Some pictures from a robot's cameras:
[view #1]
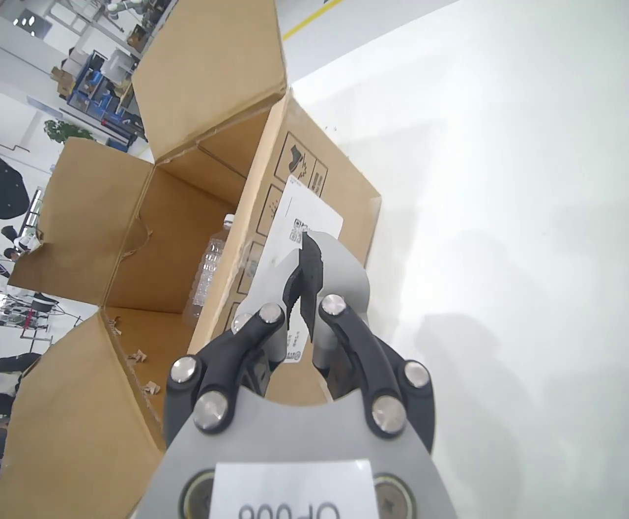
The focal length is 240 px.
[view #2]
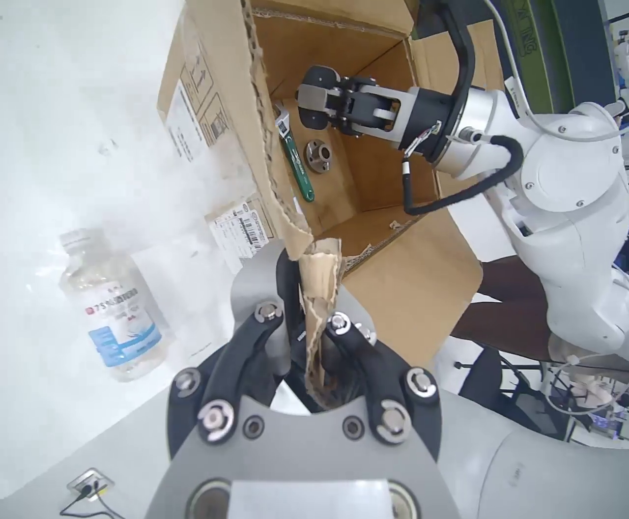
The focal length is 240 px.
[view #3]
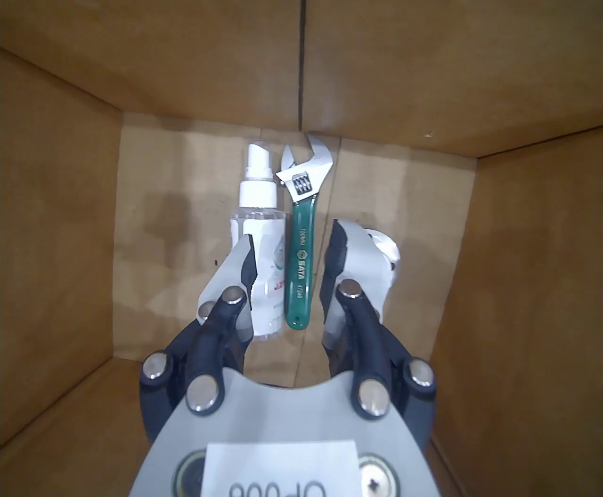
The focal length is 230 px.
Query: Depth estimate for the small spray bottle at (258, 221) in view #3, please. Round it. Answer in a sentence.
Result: The picture puts the small spray bottle at (258, 221) in view #3 at a depth of 0.15m.
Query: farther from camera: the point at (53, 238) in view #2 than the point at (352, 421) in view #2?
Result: yes
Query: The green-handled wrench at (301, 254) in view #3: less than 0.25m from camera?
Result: yes
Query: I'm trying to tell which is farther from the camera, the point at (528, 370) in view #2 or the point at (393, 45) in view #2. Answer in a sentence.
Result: Of the pair the point at (528, 370) in view #2 and the point at (393, 45) in view #2, the one farther out is the point at (528, 370) in view #2.
